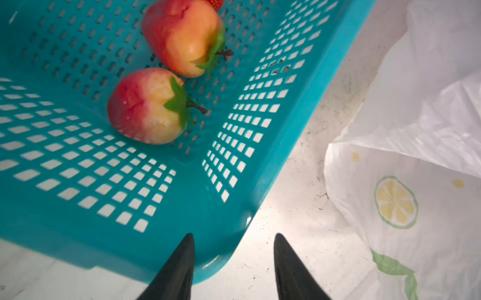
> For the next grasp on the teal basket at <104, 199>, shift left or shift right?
Left.
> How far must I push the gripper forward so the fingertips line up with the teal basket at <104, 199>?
About 1.8 centimeters.
